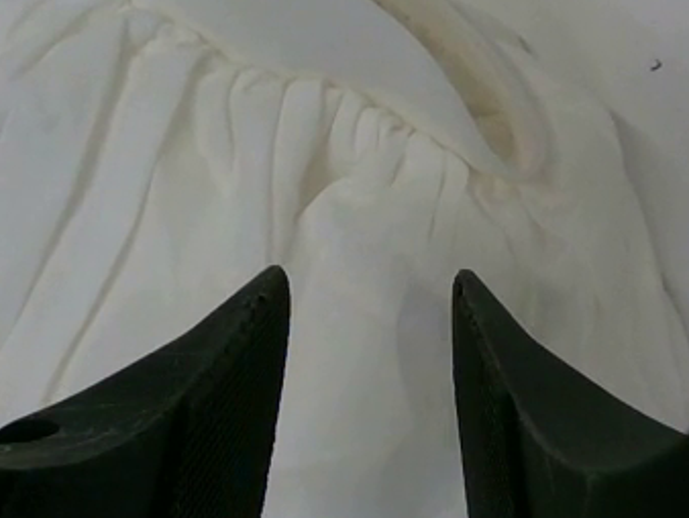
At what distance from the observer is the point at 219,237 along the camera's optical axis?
204 mm

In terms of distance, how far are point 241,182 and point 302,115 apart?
23 mm

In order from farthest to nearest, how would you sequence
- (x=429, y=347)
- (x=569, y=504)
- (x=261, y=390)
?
(x=429, y=347) → (x=261, y=390) → (x=569, y=504)

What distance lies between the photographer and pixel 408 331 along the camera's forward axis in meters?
0.206

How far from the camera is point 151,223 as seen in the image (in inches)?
8.07

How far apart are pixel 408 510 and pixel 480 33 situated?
0.131 m

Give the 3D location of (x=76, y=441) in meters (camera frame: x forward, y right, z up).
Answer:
(0.075, -0.024, -0.016)

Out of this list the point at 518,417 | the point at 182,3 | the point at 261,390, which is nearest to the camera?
the point at 518,417

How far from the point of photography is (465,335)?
0.121 metres

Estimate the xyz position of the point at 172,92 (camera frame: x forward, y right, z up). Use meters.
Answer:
(0.192, -0.041, 0.040)

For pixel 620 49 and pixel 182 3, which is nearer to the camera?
pixel 182 3

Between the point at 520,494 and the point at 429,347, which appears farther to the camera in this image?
the point at 429,347

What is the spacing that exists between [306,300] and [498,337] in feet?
0.337

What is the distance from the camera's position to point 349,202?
0.653 feet

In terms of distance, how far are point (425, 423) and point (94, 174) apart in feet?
0.343

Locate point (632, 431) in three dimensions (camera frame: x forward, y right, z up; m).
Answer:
(0.077, 0.028, -0.016)

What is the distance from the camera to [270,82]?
192 mm

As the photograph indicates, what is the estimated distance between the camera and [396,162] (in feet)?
0.648

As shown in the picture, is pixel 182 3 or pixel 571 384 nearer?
pixel 571 384

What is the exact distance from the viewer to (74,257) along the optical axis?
0.209 m

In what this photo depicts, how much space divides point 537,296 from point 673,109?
0.069 m

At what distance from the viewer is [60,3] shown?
19.0 cm
